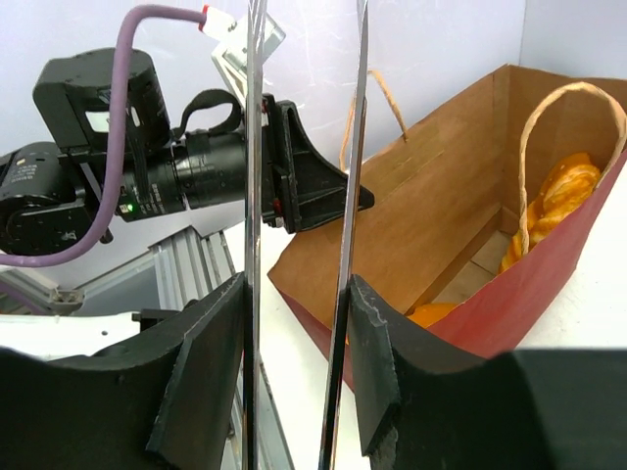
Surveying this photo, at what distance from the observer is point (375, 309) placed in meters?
0.10

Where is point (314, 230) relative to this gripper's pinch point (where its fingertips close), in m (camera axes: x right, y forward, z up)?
(0.007, 0.177, 0.025)

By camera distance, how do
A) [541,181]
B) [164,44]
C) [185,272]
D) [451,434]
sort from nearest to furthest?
[451,434] → [541,181] → [164,44] → [185,272]

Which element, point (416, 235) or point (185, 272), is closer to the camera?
point (416, 235)

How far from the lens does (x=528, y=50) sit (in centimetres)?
75.5

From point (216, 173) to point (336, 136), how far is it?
493 mm

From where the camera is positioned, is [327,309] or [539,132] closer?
[327,309]

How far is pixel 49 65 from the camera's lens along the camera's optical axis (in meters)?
0.23

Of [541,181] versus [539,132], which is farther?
[541,181]

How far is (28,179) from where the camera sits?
10.27 inches

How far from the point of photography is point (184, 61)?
1.815 feet

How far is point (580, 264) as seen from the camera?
0.50 meters

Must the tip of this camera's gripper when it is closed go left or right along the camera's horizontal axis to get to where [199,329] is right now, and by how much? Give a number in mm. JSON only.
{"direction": "left", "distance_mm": 21}

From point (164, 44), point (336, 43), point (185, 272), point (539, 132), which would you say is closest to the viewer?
point (539, 132)

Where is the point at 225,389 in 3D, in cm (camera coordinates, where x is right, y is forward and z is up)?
(-2.5, 10.9, -4.2)

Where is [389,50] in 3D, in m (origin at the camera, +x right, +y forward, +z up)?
(0.131, 0.662, 0.331)

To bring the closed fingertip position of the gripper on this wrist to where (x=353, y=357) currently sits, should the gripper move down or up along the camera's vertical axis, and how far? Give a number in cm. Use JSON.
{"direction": "down", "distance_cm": 2.1}

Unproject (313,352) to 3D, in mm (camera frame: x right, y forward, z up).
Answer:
(-1, 540, -157)

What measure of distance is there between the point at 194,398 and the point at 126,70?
0.19 m

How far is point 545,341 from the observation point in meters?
0.46

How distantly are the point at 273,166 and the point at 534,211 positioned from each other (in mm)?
300

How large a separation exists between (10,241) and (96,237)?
0.11m

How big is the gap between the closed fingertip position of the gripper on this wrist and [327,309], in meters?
0.22

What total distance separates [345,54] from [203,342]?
0.65 m

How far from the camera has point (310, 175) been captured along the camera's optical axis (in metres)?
0.31

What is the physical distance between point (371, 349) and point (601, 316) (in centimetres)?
50.4

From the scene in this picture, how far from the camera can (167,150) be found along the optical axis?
28.2 cm
